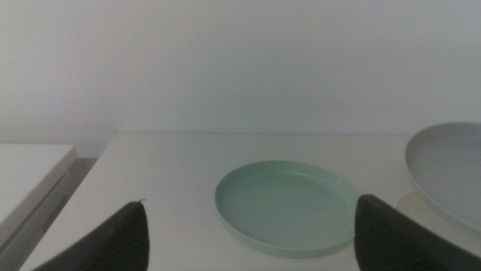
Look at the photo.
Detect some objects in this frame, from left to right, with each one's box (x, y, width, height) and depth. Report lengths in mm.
green plate: [215, 161, 144, 97]; 433 mm
gray plate: [405, 123, 76, 110]; 541 mm

